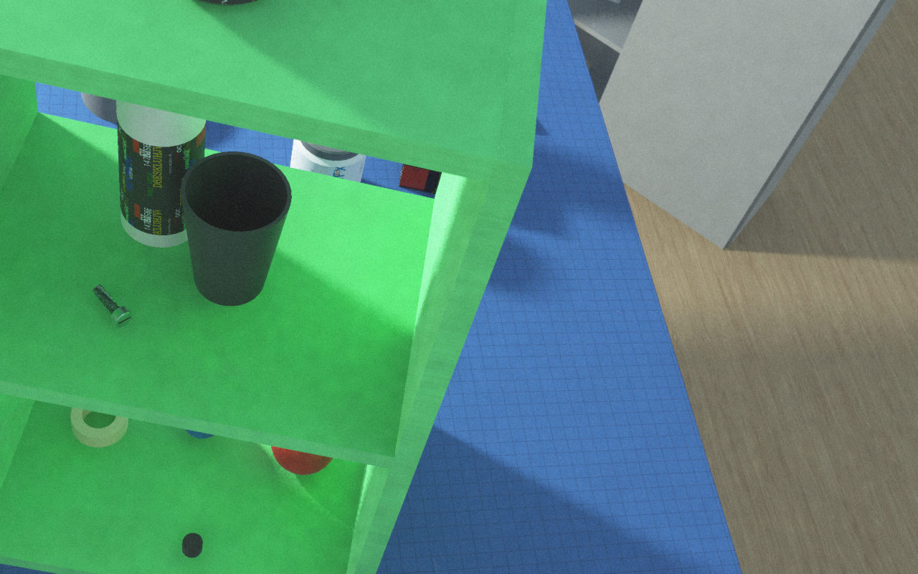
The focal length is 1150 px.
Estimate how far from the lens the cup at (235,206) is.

0.855 m

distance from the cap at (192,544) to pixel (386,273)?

0.344 m

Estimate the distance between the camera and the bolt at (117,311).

0.822 m

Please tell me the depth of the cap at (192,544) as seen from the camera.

1.059 m

